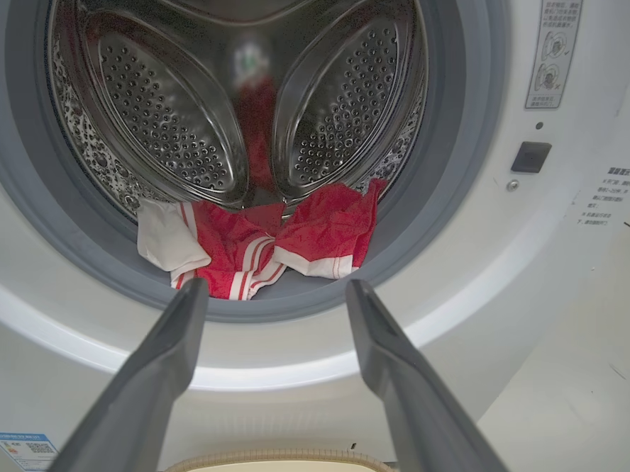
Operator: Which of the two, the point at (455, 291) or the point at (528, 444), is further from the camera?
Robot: the point at (528, 444)
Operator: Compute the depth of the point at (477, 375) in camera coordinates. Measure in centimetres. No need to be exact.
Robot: 38 centimeters
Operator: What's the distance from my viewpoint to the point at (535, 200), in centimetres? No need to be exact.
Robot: 26 centimeters
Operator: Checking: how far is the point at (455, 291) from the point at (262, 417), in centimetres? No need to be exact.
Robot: 26 centimeters
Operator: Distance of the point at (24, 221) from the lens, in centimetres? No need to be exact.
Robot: 22 centimeters
